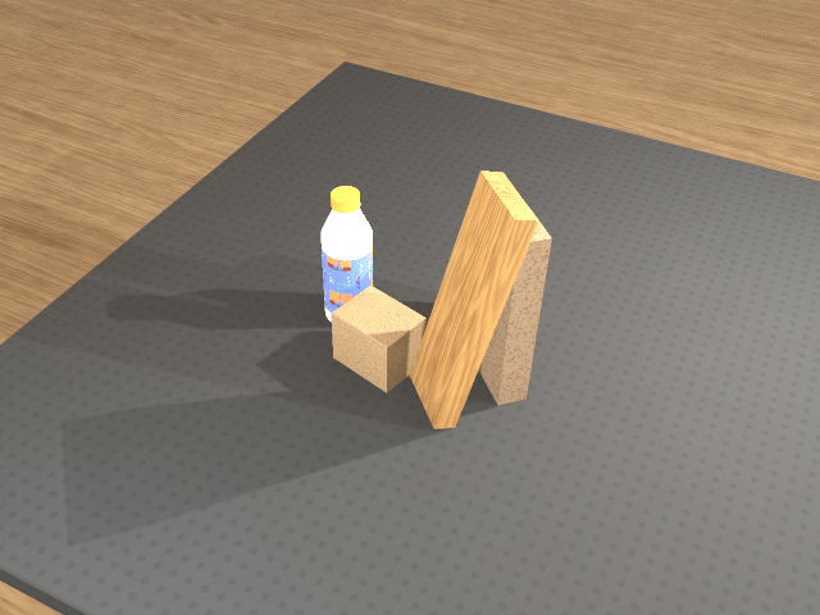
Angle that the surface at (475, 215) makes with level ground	76 degrees
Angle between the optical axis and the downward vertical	48 degrees
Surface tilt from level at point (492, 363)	90 degrees
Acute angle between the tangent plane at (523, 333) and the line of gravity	0 degrees
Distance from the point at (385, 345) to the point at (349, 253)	11 cm
